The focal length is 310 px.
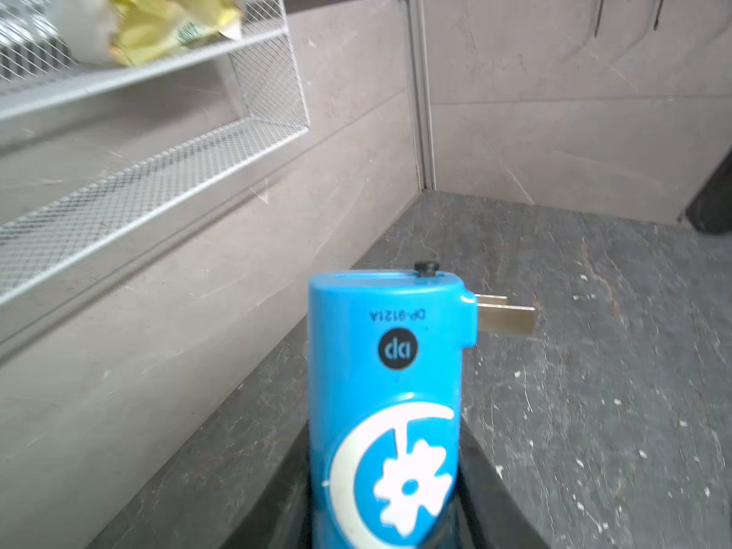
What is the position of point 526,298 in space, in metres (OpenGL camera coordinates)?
(0.252, -0.034, -0.468)

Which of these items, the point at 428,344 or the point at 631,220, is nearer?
the point at 428,344

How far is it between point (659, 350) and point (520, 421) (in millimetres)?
202

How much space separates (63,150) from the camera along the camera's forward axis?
11.09 inches

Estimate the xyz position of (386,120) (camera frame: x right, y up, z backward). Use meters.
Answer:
(0.044, 0.301, -0.625)

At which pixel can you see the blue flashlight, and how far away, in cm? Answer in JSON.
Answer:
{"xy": [386, 370], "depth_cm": 6.1}

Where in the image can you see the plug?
(504,314)

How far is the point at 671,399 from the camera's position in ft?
1.07

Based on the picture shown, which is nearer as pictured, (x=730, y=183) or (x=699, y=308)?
(x=730, y=183)

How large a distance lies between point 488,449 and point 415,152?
2.013ft

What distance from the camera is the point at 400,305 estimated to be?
59mm

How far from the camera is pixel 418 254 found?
0.60m

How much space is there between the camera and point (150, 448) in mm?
405

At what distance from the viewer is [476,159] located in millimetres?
703

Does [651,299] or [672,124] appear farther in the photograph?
[672,124]

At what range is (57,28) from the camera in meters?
0.23

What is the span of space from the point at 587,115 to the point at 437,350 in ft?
2.27

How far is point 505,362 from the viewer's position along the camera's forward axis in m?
0.40

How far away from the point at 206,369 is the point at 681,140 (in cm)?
83.1
